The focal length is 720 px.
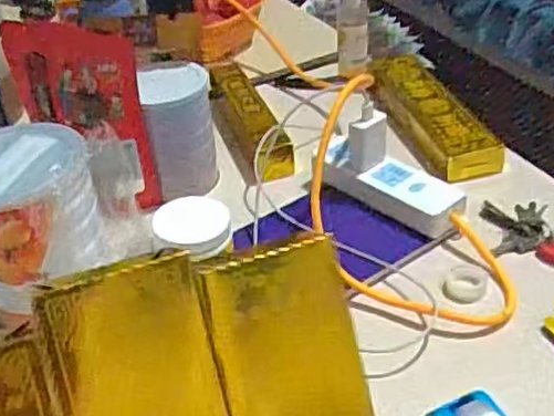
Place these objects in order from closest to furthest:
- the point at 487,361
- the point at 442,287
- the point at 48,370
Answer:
the point at 48,370 → the point at 487,361 → the point at 442,287

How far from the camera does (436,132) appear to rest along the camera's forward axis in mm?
860

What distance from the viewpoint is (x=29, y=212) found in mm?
589

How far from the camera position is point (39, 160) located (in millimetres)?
612

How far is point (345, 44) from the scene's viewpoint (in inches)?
39.12

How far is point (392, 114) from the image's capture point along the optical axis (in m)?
0.908

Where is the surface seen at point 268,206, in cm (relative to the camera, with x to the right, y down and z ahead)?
(-1.0, -0.2, 76.9)

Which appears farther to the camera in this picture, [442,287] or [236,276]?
[442,287]

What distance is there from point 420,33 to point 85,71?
3.786 ft

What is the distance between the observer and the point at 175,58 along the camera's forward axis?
82.1 centimetres

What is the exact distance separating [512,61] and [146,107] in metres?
1.023

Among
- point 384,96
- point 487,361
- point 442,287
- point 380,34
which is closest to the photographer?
point 487,361

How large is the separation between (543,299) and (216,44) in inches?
24.58

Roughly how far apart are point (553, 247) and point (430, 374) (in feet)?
0.685

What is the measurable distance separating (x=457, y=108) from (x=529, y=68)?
71.0cm

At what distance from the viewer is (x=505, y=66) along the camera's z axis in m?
1.537

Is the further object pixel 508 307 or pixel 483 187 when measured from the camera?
pixel 483 187

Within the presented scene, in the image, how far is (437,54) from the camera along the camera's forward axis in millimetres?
1686

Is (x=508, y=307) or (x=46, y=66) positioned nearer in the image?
(x=508, y=307)

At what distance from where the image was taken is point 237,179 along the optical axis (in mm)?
849

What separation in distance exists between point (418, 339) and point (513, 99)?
105.1cm

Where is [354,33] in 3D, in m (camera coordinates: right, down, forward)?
(0.105, -0.238, 0.982)

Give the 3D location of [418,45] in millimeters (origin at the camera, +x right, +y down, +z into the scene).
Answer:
(336, -385, 1719)
